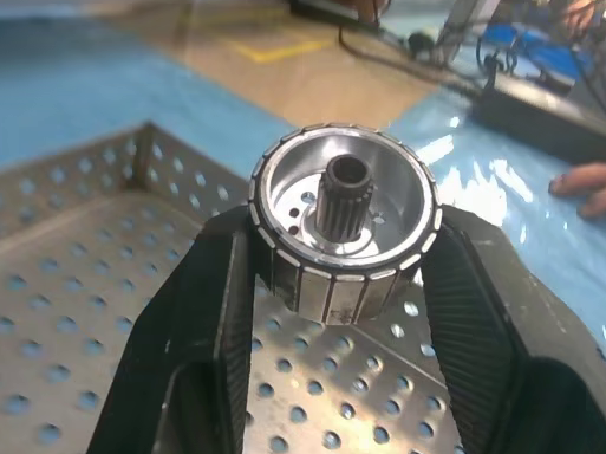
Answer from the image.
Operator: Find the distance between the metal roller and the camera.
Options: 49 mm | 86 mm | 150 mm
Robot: 86 mm
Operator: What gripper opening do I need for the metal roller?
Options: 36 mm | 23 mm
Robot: 36 mm
